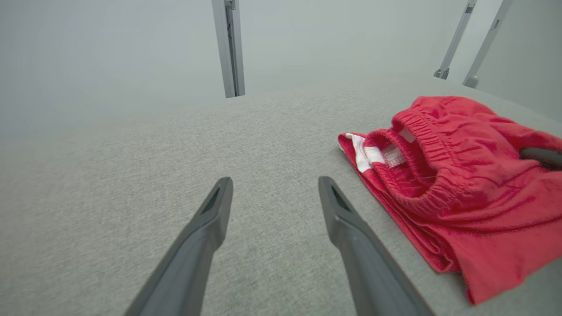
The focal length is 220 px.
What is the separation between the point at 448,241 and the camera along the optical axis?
0.134m

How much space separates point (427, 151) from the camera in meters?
0.159

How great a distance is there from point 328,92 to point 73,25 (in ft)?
1.711

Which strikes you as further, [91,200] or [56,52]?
[56,52]

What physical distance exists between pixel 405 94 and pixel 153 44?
0.549m

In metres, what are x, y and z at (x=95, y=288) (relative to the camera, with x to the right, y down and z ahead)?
(-0.108, 0.071, 0.119)

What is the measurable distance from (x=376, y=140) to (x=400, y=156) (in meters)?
0.026

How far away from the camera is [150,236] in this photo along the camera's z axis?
5.71 inches

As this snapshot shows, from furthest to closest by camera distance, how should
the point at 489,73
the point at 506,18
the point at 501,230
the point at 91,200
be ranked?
the point at 489,73, the point at 506,18, the point at 91,200, the point at 501,230

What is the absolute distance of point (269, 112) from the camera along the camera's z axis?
0.299 m

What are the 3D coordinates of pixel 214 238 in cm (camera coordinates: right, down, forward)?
(-2.5, 2.7, 8.0)

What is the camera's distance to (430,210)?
0.143m

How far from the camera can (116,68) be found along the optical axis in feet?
1.557

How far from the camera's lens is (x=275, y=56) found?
0.640 m

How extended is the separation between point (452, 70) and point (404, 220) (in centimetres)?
119.3

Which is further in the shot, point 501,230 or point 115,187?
point 115,187

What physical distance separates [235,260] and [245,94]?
2.033 feet

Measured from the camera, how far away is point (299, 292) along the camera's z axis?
12.3cm

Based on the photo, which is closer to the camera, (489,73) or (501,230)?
(501,230)

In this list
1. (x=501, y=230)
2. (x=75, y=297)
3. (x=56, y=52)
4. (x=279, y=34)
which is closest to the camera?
(x=75, y=297)

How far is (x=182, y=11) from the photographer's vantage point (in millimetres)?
479

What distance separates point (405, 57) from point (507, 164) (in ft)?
2.968

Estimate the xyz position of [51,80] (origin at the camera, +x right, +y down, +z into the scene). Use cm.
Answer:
(-48.9, -18.6, 42.6)
